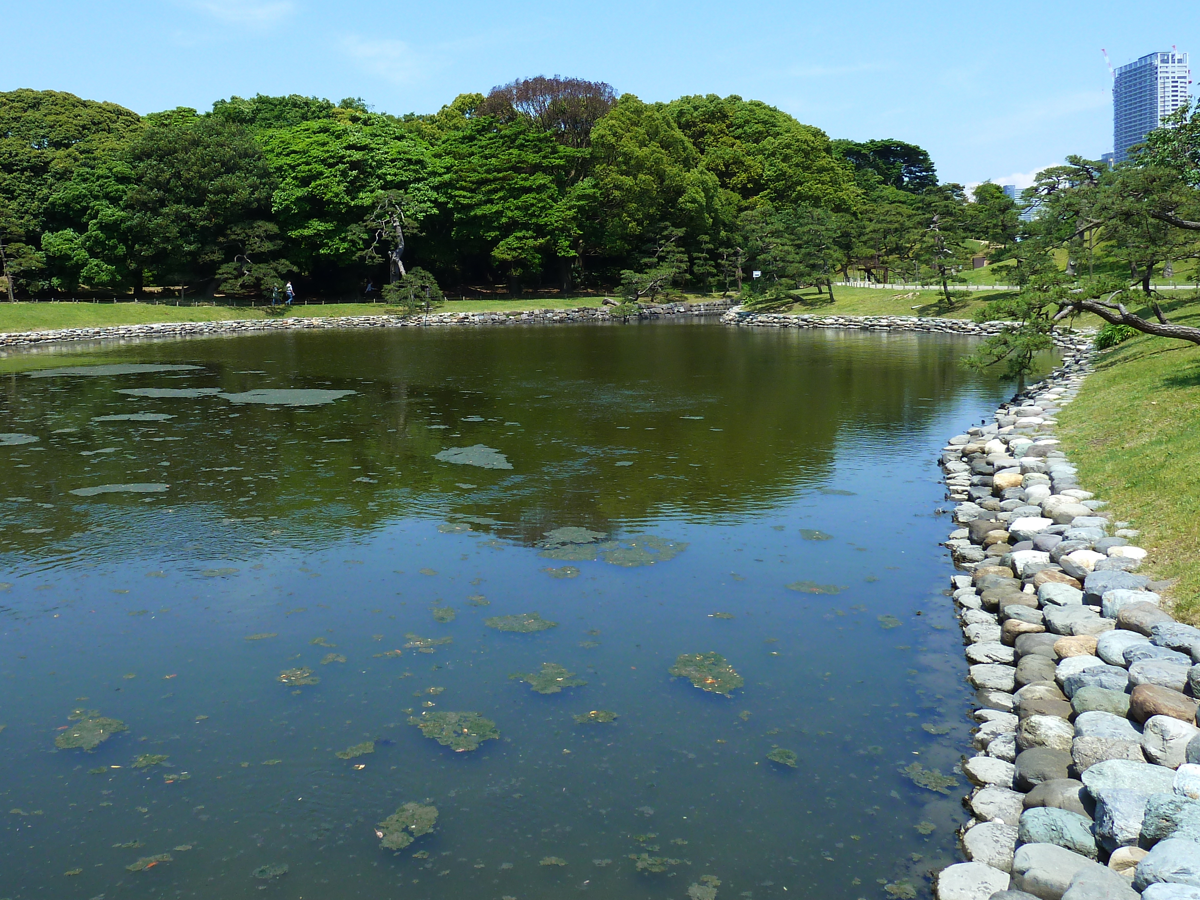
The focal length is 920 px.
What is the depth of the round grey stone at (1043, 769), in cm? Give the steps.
Endpoints: (1015, 776), (1071, 756)
True span ≈ 41.1 cm
Span in pixels = √((1071 − 1015)² + (776 − 756)²) = 59 px
Depth = focal length × true span / span in pixels = 920 × 41.1 / 59 = 640.9 cm
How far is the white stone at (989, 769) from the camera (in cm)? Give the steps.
Endpoints: (963, 767), (1014, 775)
True span ≈ 36.9 cm
Span in pixels = √((1014 − 963)² + (775 − 767)²) = 52 px
Depth = focal length × true span / span in pixels = 920 × 36.9 / 52 = 652.8 cm
